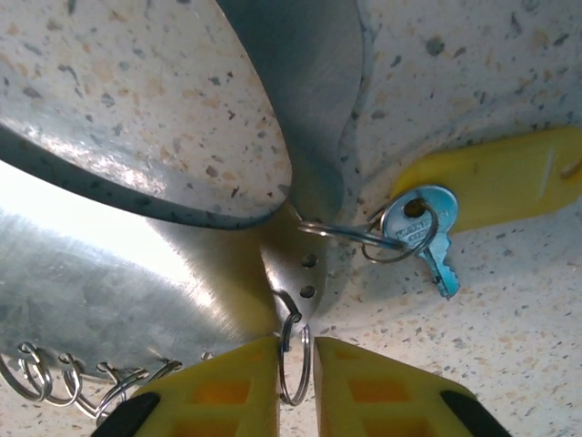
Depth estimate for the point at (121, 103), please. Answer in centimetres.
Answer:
7.0 centimetres
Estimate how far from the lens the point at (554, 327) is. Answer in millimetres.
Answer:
112 millimetres
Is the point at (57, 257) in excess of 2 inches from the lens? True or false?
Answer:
true
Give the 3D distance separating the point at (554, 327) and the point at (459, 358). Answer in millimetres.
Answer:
31 millimetres
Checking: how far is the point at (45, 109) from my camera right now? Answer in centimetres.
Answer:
6.9 centimetres
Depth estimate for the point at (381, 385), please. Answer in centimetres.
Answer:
7.1 centimetres
